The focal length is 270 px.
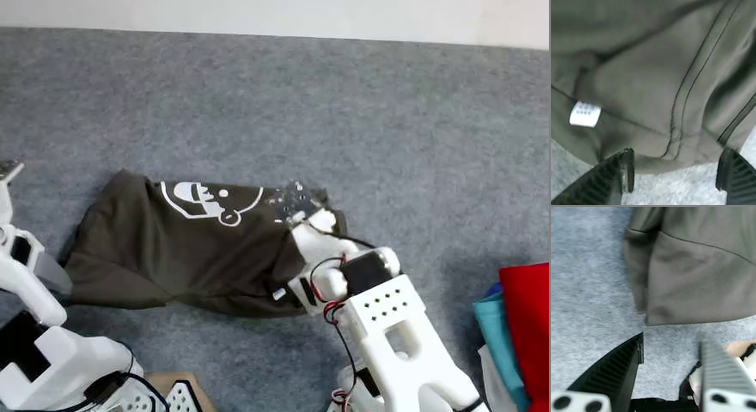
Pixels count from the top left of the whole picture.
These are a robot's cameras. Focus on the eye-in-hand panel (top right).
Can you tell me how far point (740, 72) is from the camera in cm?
16.0

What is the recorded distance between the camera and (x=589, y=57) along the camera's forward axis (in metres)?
0.159

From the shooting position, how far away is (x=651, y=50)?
167 millimetres

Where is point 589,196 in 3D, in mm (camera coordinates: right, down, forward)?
(-22, 32, 95)

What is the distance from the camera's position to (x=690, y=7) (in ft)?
0.544

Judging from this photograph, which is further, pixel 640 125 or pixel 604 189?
pixel 640 125

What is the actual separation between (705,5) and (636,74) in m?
0.060

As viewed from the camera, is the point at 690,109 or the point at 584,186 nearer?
the point at 584,186

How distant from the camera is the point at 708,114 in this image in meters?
0.162

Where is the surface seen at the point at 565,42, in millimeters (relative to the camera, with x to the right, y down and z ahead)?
(-49, -34, 156)

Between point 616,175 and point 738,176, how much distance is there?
47 mm

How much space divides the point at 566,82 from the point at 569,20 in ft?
0.114

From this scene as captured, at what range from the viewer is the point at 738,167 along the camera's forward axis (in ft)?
0.343

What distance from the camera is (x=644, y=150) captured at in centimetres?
16.2

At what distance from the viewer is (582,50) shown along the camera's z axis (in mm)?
158

